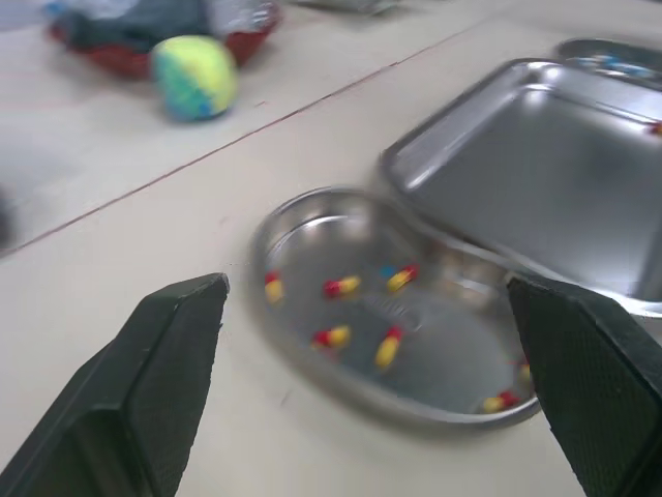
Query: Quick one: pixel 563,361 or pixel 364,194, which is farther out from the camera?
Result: Pixel 364,194.
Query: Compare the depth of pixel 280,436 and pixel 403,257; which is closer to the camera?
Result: Pixel 280,436.
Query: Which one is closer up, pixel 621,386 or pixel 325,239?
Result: Pixel 621,386.
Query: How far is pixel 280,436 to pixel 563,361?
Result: About 0.132 meters.
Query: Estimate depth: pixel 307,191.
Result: About 0.292 meters.
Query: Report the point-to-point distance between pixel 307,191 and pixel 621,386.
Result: About 0.246 meters.
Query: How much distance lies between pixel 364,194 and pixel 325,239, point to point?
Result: About 0.041 meters.
